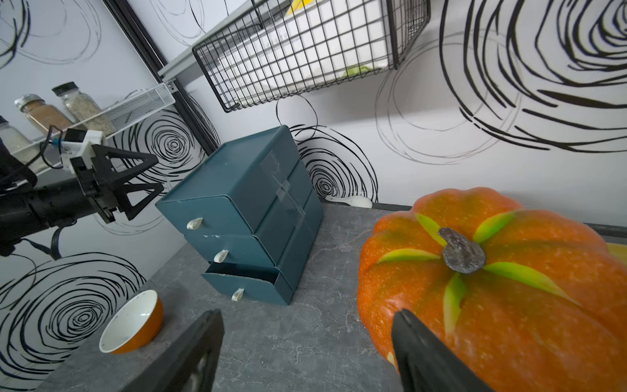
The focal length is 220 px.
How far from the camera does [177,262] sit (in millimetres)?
646

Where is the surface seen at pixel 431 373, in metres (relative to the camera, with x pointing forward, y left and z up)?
(0.069, -0.039, -0.052)

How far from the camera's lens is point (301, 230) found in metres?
0.436

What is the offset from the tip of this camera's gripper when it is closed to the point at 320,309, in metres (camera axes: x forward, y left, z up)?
(0.270, -0.021, -0.128)

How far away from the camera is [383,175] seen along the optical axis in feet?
1.592

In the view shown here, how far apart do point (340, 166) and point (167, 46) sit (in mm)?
592

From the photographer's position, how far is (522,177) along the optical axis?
0.342 meters

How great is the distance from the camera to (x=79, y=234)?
57.3 centimetres

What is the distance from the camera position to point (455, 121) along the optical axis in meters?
0.352

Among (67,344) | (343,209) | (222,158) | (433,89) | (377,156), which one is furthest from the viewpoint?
(67,344)

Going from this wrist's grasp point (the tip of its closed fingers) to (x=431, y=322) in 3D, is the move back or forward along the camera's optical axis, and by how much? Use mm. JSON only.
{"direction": "forward", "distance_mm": 90}

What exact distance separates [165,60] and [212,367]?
0.828m

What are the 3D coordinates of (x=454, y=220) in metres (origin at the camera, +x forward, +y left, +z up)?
(0.237, -0.160, -0.026)

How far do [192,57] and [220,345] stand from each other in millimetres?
633

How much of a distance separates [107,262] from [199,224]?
50.0 cm

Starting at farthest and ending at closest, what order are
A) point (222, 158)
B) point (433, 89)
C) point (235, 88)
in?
point (222, 158) > point (433, 89) > point (235, 88)

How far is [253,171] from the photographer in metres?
0.325

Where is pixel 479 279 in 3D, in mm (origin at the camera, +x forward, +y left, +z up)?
(190, -150, -69)

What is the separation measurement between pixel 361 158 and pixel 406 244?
0.283 metres

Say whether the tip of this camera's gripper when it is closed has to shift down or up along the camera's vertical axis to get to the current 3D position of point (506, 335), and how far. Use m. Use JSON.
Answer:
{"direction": "down", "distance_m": 0.043}

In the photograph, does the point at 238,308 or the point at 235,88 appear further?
the point at 238,308

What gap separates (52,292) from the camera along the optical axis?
544mm

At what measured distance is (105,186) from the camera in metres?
0.311

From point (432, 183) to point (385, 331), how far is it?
1.029ft

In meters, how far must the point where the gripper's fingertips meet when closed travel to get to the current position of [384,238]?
0.193

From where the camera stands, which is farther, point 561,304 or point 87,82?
point 87,82

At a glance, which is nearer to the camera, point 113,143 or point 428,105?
point 428,105
